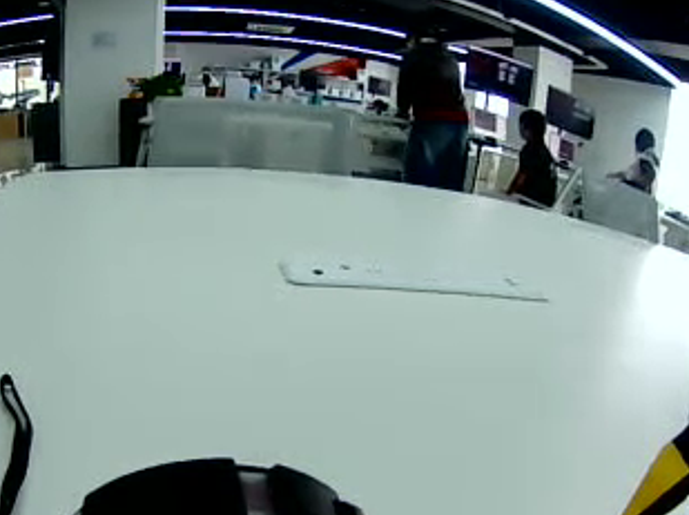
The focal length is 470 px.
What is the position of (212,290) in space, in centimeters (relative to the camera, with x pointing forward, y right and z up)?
(36.6, -10.5, -2.6)

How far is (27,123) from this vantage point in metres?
4.522

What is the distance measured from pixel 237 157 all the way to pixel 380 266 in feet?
2.067

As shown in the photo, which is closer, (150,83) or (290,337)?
(290,337)

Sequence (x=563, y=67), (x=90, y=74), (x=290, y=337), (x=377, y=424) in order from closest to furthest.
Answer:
(x=377, y=424) → (x=290, y=337) → (x=90, y=74) → (x=563, y=67)

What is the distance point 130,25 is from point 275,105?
4528mm

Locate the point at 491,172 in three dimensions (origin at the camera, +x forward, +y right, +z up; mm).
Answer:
(4297, 1412, 837)

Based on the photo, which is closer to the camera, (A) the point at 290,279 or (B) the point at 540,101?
(A) the point at 290,279

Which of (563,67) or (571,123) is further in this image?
(563,67)

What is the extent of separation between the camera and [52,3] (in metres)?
4.268

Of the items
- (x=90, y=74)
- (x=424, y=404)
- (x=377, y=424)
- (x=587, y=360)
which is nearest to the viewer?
(x=377, y=424)

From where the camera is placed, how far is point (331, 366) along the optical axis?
289 mm

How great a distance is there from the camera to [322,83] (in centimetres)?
594.5

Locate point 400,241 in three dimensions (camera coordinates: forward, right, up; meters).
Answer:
(0.587, 0.070, 0.021)

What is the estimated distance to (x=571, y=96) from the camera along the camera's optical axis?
395.1cm

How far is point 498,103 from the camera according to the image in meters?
3.878

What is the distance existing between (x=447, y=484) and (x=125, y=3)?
5.580 meters

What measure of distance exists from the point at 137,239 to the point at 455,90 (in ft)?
8.902

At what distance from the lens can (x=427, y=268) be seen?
1.674 feet

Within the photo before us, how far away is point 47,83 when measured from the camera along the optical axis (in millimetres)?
4498

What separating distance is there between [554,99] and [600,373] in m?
4.250

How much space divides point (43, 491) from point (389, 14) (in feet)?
22.786

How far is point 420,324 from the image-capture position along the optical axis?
37.2 centimetres
